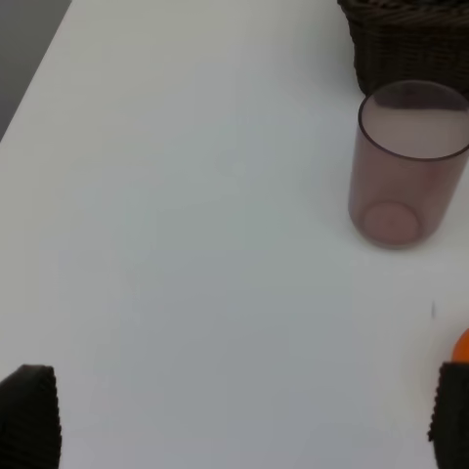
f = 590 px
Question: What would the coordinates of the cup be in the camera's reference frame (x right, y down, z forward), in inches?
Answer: [4.5, -2.6, 14.4]

